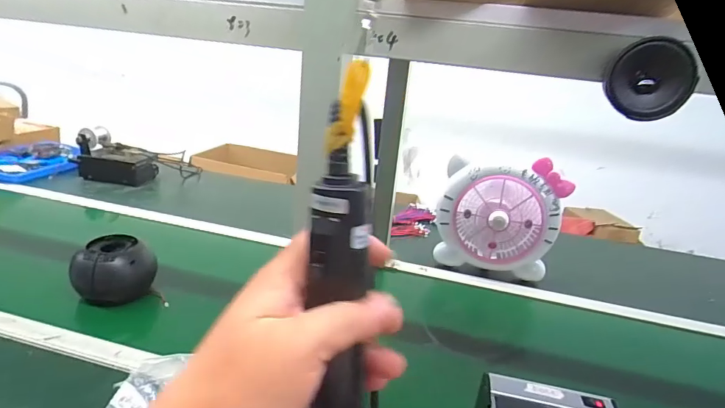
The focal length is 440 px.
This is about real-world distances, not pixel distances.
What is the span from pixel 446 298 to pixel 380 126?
44.5 centimetres

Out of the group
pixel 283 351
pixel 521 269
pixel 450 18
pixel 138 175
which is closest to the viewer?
pixel 283 351

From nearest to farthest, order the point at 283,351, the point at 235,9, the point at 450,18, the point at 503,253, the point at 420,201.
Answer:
the point at 283,351 → the point at 450,18 → the point at 235,9 → the point at 503,253 → the point at 420,201

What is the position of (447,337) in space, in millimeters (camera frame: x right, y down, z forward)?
(204, 319, 1048)

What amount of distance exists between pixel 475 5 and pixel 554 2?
6.7 cm

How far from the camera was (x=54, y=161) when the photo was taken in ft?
4.502

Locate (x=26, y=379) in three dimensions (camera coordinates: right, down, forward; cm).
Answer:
(-45.7, 23.9, 59.9)

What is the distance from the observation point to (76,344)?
65.4 centimetres

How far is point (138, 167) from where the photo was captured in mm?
1285

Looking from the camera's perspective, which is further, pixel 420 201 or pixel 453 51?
pixel 420 201

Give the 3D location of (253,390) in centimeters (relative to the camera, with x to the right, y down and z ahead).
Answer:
(-4.5, 7.8, 18.4)

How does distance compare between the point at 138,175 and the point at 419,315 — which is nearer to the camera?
the point at 419,315

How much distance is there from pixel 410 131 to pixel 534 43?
6.455 feet

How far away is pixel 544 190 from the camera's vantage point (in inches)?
33.73

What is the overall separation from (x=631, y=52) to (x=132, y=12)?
0.495 metres

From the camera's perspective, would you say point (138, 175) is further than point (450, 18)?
Yes

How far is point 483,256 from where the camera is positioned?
38.21 inches

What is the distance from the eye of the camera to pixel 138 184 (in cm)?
129.5

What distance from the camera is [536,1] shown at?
0.381 metres

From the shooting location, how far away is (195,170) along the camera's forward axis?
1458 mm

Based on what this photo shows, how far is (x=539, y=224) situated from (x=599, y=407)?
1.633 feet

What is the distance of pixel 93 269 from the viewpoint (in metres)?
0.713

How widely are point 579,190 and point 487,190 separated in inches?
74.43
